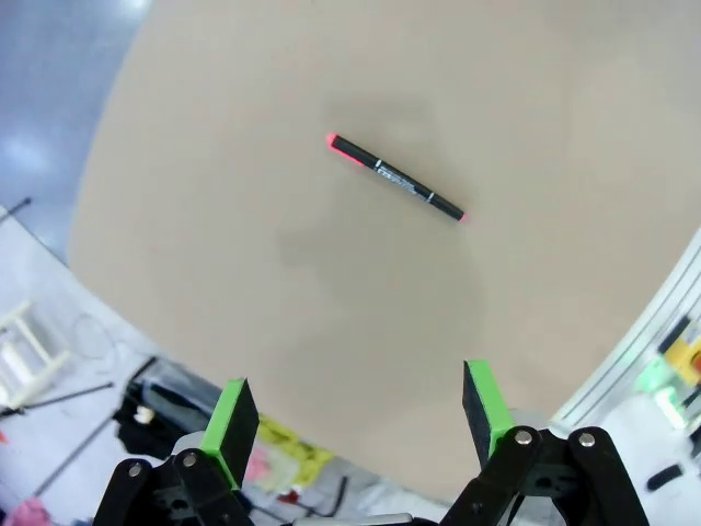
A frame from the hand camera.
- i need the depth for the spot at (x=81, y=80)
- Looks like 126.1 centimeters.
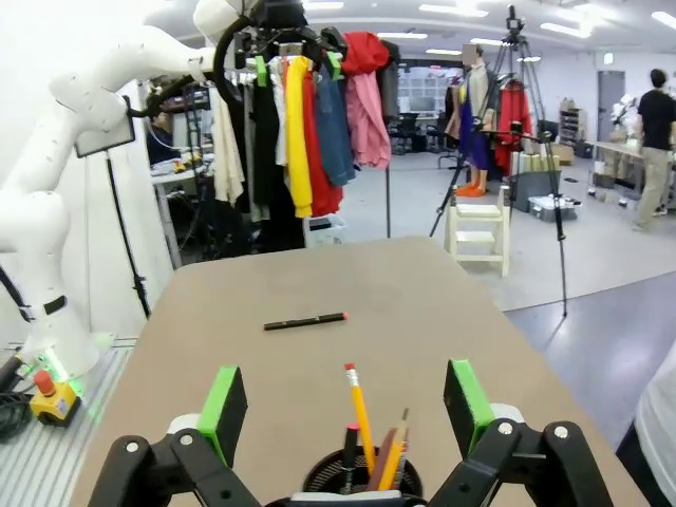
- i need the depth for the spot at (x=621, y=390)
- Looks like 143.7 centimeters.
